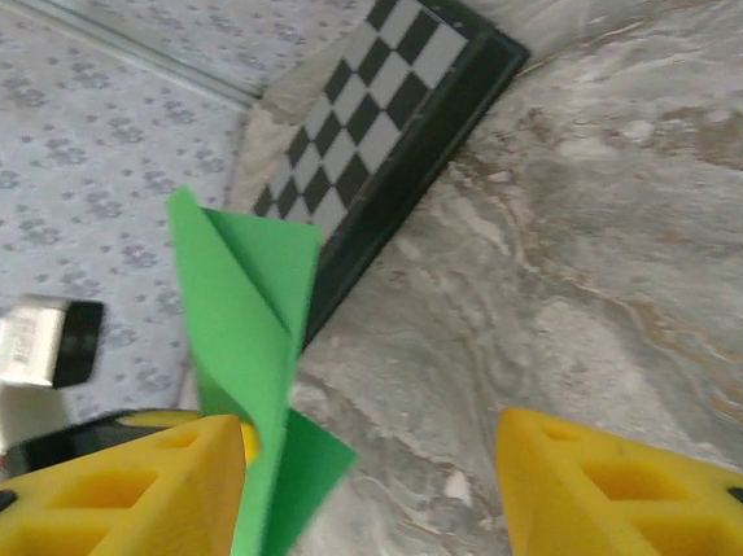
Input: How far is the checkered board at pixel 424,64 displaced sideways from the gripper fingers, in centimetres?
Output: 4.6 cm right
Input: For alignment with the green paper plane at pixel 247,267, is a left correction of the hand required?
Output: yes
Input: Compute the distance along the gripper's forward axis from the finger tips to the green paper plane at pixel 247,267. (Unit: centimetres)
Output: 15.7 cm
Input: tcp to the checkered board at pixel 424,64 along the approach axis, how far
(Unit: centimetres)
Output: 33.8 cm
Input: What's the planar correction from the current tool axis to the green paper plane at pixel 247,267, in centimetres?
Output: 6.0 cm left / 4.7 cm down
